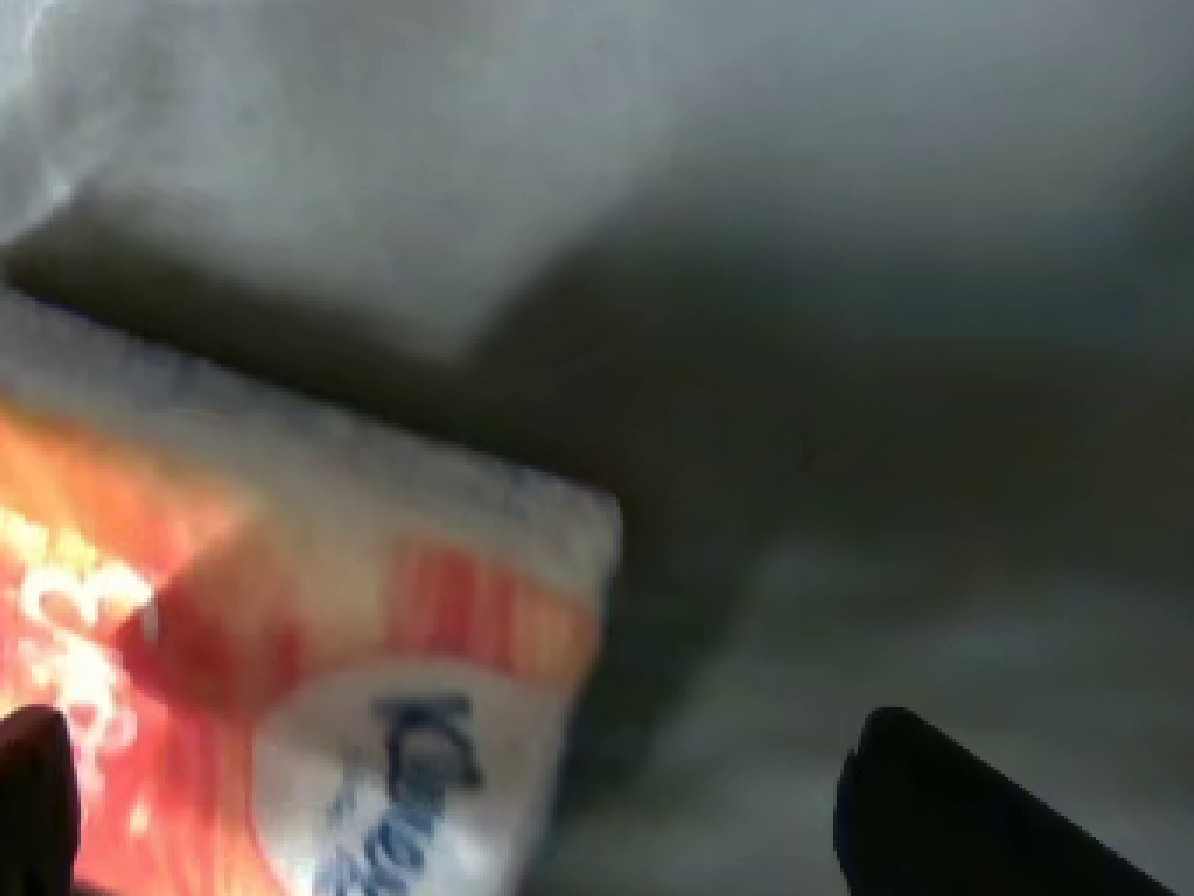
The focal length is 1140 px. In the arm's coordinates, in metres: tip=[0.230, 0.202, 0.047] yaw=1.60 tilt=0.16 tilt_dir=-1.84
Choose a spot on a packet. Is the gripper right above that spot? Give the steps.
Packet: at (106, 537)
Spot straight below the gripper: (442, 769)
Gap right in the image ≈ -0.030 m
Gap up in the image ≈ 0.017 m
Image right, in the arm's axes = (cos(yaw), sin(yaw)) = (cos(1.60), sin(1.60)) = (-0.029, 1.000)
Image up, in the arm's axes = (-sin(yaw), cos(yaw)) = (-1.000, -0.029)
Move = gap right × image right + gap up × image up = -0.030 × (-0.029, 1.000) + 0.017 × (-1.000, -0.029) = (-0.016, -0.030) m
Goal = tip + move = (0.230, 0.202) + (-0.016, -0.030) = (0.214, 0.172) m
Distance to move = √((-0.016)² + (-0.030)²) = 0.034 m
Lined up (within 0.02 m)? 0.034 ≥ 0.02, so no
